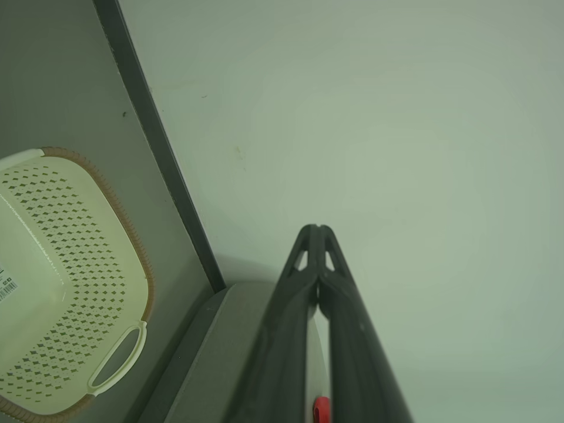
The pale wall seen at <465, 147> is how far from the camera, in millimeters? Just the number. 475
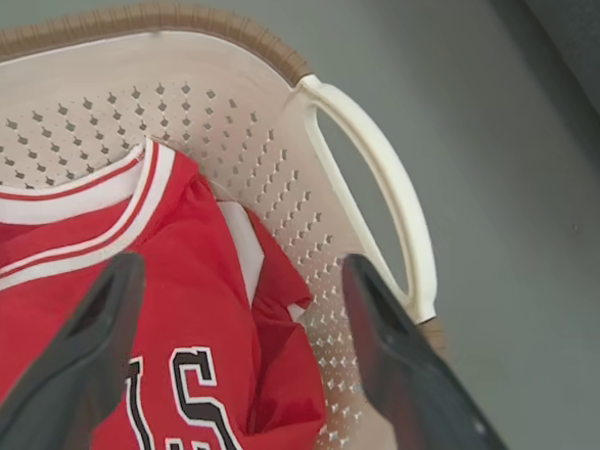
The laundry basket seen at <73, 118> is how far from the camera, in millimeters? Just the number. 245
